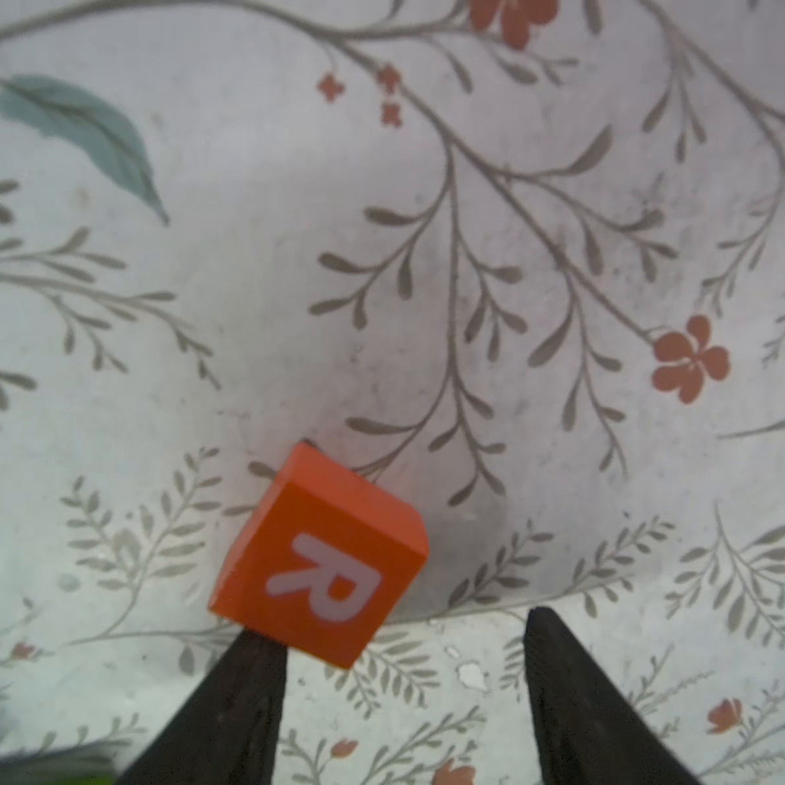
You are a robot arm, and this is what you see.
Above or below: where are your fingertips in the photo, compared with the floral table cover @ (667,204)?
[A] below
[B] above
A
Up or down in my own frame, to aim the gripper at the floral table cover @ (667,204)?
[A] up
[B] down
A
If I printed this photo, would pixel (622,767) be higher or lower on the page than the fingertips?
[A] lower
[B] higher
A
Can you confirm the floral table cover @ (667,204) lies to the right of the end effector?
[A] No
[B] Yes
B
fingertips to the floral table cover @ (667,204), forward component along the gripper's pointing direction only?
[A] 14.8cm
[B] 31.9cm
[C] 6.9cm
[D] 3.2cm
D
